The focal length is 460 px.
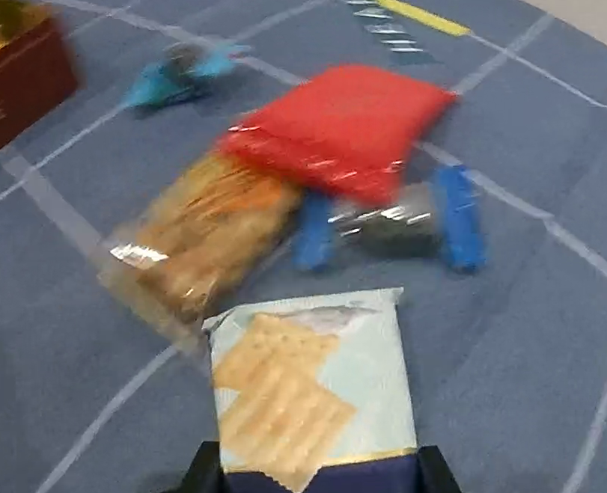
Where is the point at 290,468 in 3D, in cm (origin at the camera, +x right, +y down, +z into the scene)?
(-0.3, 5.4, 10.3)

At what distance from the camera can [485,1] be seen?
30.5 centimetres

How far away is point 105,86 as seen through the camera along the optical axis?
0.234 metres

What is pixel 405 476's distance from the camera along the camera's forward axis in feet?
0.327

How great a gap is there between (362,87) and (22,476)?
0.196 meters

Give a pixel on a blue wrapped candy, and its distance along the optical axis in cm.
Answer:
[178,77], 20.3 cm

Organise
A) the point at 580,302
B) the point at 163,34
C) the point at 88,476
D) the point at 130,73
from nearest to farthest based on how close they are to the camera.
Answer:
1. the point at 88,476
2. the point at 580,302
3. the point at 130,73
4. the point at 163,34

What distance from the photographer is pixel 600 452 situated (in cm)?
11.6

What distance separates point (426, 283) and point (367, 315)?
0.036 meters

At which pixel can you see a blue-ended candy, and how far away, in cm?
(388, 227), 14.4 cm

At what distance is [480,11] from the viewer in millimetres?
291

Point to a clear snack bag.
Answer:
(208,234)

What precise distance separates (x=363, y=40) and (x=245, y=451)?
235 millimetres

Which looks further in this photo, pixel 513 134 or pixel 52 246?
pixel 513 134

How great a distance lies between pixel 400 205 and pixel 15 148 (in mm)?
198

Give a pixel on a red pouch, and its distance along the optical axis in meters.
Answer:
[343,129], 0.160 meters

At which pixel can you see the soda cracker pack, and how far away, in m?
(320, 436), 0.108 m

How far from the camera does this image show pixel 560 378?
13.2cm

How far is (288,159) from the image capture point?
15.1 centimetres

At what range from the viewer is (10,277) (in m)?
0.159

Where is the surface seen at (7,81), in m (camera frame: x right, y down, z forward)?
(-0.151, -0.093, 0.193)

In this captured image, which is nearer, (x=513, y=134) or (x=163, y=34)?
(x=513, y=134)
